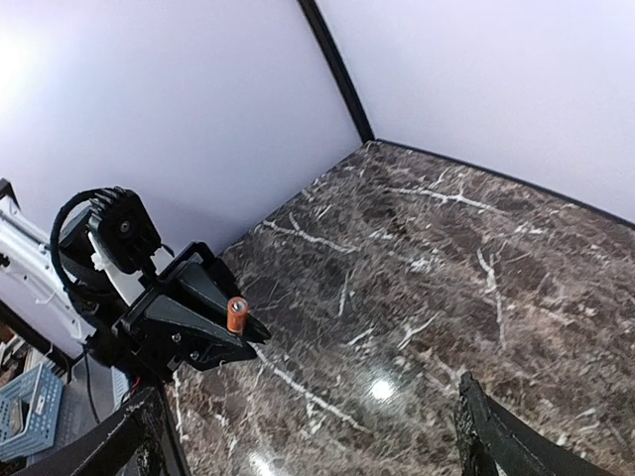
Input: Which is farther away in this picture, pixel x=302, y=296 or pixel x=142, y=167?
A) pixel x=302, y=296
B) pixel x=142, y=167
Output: B
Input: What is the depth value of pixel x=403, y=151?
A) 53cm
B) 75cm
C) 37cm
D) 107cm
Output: B
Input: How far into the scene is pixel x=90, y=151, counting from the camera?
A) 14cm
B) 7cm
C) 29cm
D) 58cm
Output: D
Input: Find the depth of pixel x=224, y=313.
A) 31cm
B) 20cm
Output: B
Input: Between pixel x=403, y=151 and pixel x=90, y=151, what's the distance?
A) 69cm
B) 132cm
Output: A
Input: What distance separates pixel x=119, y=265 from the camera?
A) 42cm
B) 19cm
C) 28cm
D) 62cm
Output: B
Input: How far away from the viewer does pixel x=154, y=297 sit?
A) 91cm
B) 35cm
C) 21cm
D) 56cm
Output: C
